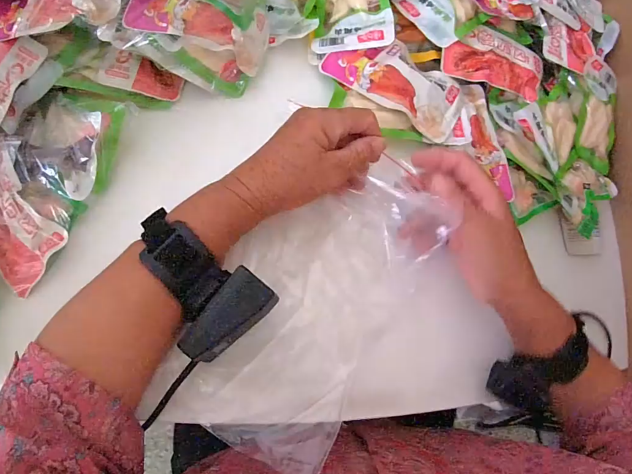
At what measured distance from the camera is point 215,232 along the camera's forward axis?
23.7 centimetres

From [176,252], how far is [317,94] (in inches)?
8.24

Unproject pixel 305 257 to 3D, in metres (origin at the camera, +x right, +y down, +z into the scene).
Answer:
(-0.008, 0.016, 0.285)

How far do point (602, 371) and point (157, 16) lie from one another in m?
0.485

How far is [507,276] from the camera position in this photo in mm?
258

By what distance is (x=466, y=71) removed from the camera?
34.5 centimetres

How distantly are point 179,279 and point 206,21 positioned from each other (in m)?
0.217

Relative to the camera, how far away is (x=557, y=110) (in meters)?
0.345

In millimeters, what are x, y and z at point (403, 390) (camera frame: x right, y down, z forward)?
(72, 124, 283)

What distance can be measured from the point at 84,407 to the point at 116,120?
0.705ft

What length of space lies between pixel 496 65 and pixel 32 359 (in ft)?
1.590

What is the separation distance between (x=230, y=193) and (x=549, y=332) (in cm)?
26.8

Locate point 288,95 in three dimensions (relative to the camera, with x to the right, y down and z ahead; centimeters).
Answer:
(-2.5, -13.5, 33.9)

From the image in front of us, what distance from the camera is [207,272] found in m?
0.236

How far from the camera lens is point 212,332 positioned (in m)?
0.237

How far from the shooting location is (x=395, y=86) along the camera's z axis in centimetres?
33.1

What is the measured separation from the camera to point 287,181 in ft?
0.817

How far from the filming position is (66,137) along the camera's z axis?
243 mm
